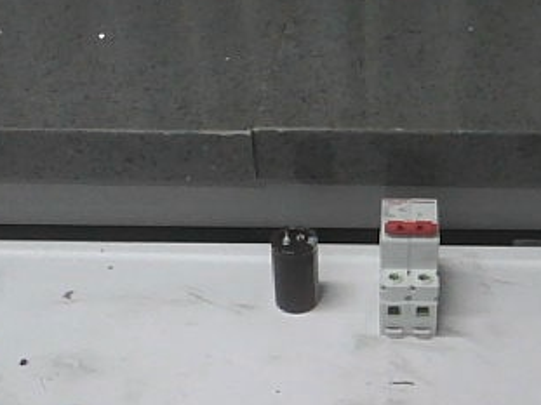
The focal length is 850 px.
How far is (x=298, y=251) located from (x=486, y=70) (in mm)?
200

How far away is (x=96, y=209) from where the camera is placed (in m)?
0.626

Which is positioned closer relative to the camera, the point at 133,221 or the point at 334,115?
the point at 334,115

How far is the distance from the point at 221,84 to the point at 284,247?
0.150 meters

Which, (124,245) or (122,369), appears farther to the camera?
(124,245)

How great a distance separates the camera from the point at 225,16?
28.27 inches

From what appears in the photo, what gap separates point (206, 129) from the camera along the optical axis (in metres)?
0.566

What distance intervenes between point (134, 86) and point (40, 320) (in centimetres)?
17.8

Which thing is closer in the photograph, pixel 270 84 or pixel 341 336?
pixel 341 336

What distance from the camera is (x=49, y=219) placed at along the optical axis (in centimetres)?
63.9

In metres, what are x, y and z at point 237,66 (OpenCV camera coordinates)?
(-0.024, -0.099, 0.637)

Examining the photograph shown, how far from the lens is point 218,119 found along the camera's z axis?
575mm

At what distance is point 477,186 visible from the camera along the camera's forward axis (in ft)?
1.847

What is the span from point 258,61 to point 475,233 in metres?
0.204

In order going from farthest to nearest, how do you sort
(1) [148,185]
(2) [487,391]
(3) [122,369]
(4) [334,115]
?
1. (1) [148,185]
2. (4) [334,115]
3. (3) [122,369]
4. (2) [487,391]

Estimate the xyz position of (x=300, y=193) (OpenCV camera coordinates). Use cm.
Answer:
(2.1, -0.6, 59.6)

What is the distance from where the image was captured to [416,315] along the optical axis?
0.513 metres

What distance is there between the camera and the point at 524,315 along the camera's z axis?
0.531m

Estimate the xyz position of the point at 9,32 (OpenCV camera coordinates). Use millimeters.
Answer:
(-209, -137, 717)

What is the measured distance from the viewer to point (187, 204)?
61.4cm

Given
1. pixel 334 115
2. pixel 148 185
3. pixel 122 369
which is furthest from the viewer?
pixel 148 185

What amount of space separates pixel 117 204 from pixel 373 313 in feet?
0.667

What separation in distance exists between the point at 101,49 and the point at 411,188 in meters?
0.272
